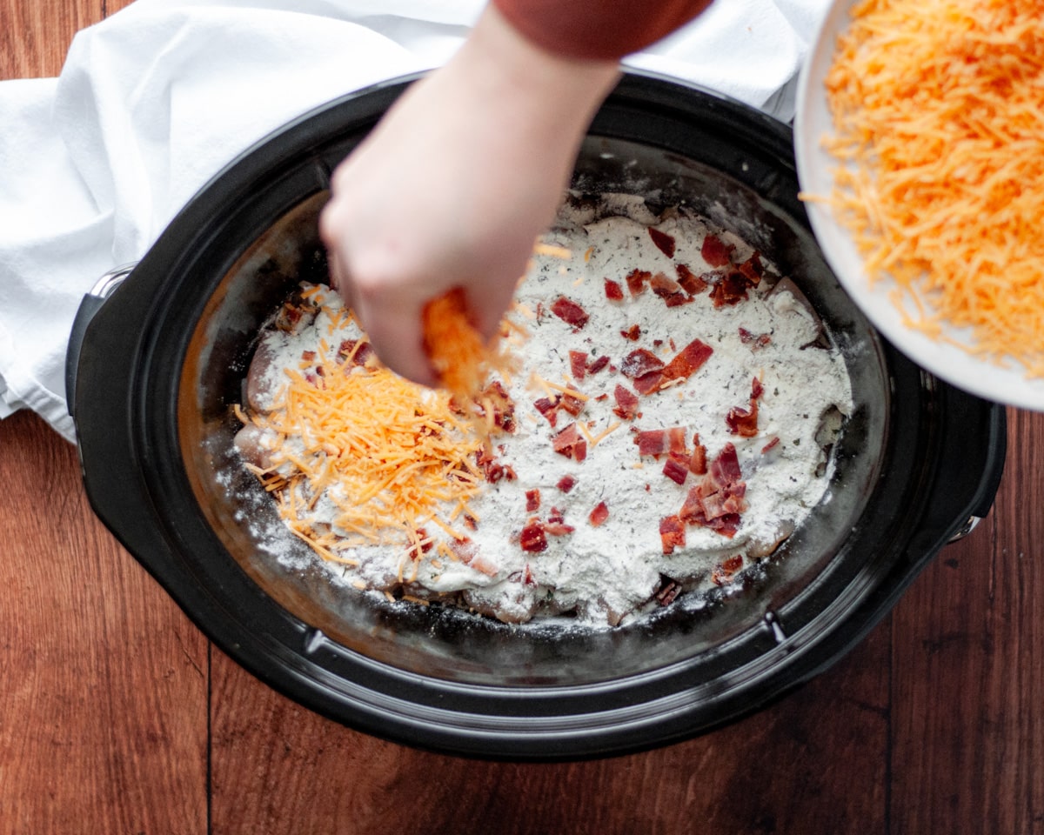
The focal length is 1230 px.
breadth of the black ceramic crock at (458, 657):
37 cm.
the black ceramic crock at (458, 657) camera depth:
54 cm.
